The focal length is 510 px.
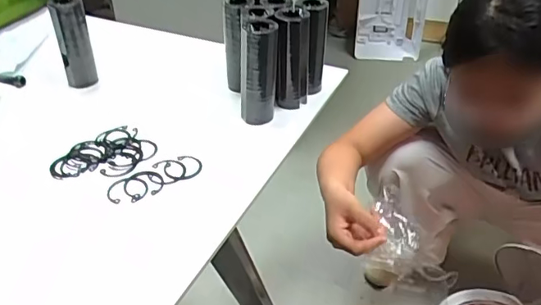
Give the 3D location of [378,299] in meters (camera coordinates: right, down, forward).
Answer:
(0.261, 0.357, 1.234)

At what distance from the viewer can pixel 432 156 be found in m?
0.983

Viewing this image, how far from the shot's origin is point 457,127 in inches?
32.48

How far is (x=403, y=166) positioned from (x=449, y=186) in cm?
12.2

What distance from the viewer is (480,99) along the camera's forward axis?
791 millimetres

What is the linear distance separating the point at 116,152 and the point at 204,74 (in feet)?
0.920

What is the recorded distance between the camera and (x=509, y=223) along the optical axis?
1.055 meters

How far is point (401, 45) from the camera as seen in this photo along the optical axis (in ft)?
7.972

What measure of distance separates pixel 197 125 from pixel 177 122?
4.0cm

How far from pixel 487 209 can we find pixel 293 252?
19.56 inches

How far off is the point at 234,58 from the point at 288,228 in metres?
0.830

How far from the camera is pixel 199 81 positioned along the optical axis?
0.767 metres

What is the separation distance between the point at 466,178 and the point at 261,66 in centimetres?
66.1

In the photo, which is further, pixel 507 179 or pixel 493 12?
pixel 507 179

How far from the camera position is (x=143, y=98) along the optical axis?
83.6 centimetres

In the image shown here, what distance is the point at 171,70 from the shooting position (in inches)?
30.87

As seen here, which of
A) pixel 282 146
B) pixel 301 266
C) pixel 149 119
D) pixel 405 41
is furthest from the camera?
pixel 405 41

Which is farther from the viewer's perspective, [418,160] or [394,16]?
[394,16]

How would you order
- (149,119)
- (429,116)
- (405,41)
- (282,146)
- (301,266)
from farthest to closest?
1. (405,41)
2. (301,266)
3. (429,116)
4. (149,119)
5. (282,146)

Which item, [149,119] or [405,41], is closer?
[149,119]

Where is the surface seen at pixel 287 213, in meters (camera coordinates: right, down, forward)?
(0.044, 0.160, 1.329)

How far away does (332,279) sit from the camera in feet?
4.494

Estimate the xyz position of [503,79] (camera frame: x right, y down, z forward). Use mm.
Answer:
(341, -107, 743)
